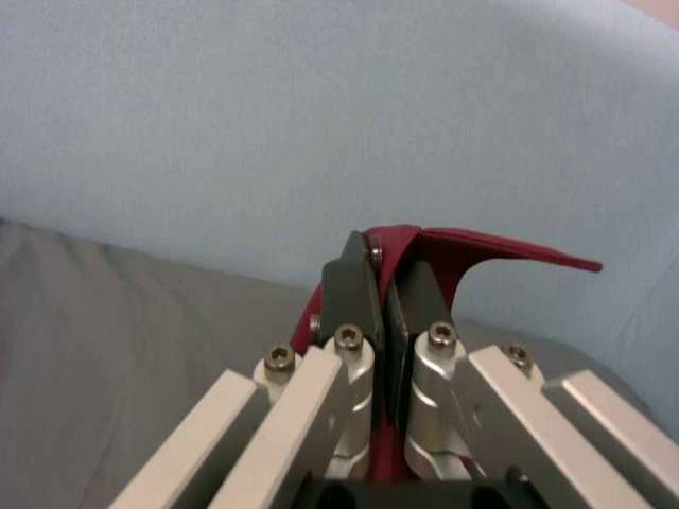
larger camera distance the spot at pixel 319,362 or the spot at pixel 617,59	the spot at pixel 617,59
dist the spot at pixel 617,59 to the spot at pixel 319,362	53.5 cm
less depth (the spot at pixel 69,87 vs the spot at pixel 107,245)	the spot at pixel 69,87
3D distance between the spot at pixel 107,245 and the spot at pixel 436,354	50.6 cm
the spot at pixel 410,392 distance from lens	10.0 cm
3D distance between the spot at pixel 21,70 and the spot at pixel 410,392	50.3 cm
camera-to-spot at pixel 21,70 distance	38.0 cm
